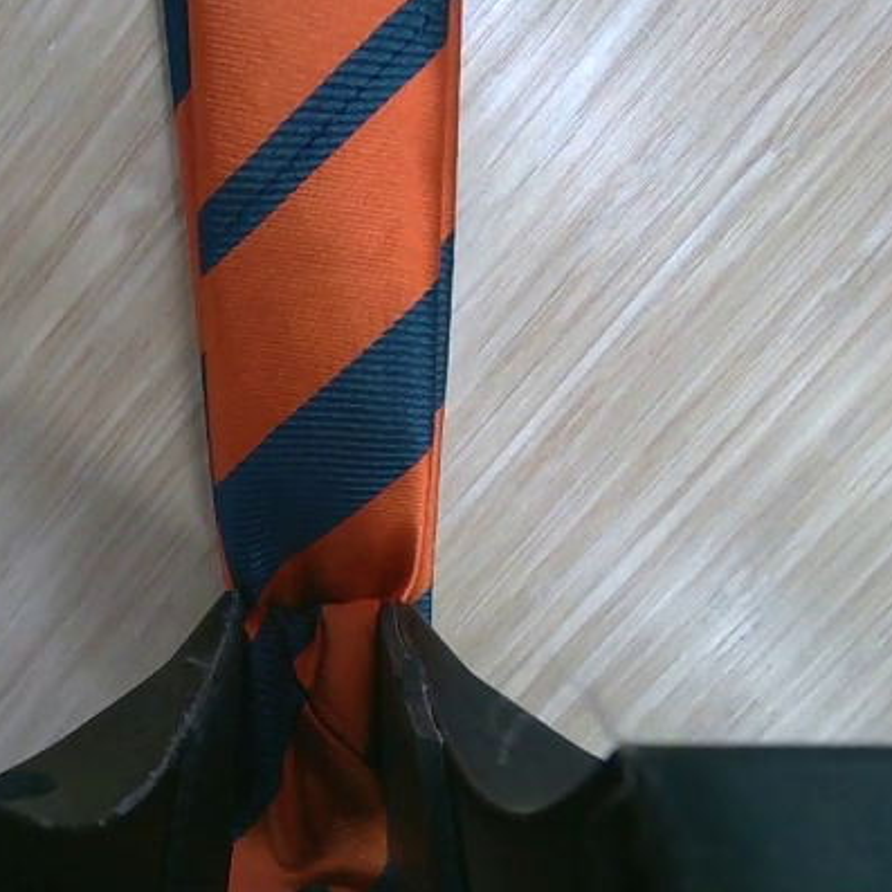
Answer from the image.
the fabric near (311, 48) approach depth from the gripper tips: 38 millimeters
